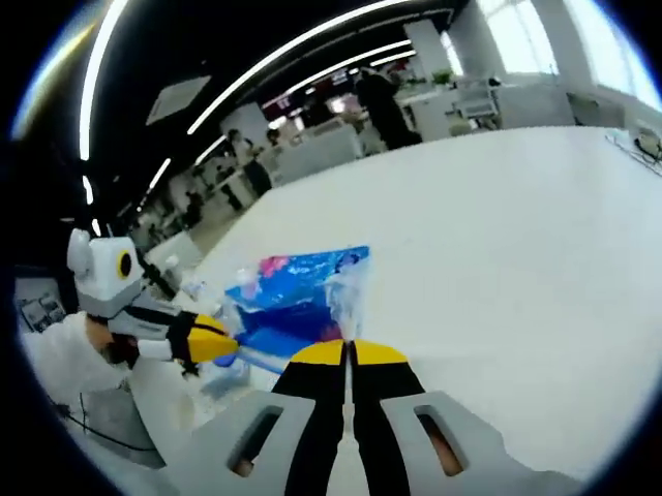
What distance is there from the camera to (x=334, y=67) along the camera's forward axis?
158.63 inches

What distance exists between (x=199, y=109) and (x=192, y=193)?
1992 millimetres

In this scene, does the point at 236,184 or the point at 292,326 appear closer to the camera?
the point at 292,326

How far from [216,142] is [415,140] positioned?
4.269 meters

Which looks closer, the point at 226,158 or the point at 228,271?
the point at 228,271

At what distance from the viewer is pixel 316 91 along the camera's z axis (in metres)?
2.768

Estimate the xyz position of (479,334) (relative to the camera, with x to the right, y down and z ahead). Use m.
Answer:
(0.159, 0.108, 0.203)

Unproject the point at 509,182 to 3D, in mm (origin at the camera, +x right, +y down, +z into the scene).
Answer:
(374, -133, 375)

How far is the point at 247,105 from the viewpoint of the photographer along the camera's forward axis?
3.986m

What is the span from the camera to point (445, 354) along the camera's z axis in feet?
0.675

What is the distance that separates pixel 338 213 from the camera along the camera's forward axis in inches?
22.88

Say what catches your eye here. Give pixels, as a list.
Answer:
- white sleeve [62, 363]

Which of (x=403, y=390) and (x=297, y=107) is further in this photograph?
(x=297, y=107)

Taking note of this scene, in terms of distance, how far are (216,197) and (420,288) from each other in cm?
528.1

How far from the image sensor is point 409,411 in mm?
49

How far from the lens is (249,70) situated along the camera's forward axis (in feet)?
9.564

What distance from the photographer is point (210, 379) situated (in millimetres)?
276

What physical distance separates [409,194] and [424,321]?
338 millimetres
